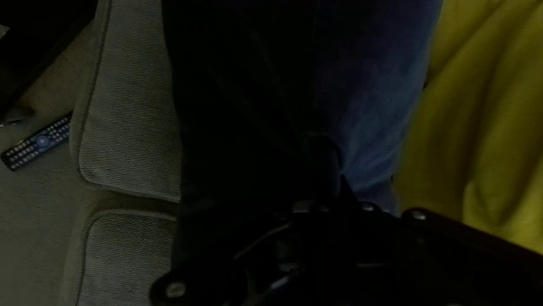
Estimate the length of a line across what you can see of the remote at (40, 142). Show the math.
Real size ≈ 5.0 cm
Edge pixels: (34, 133), (46, 152)
Apparent size = √((46 - 34)² + (152 - 133)²) = 22 px
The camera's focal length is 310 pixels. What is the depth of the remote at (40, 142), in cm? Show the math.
Depth = focal length · real size / apparent size = 310 · 5.0 / 22 = 70.5 cm
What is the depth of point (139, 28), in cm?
33.2
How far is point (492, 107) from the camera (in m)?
0.28
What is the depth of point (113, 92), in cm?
34.4
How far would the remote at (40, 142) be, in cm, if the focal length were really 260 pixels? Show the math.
Depth = focal length · real size / apparent size = 260 · 5.0 / 22 = 59.1 cm
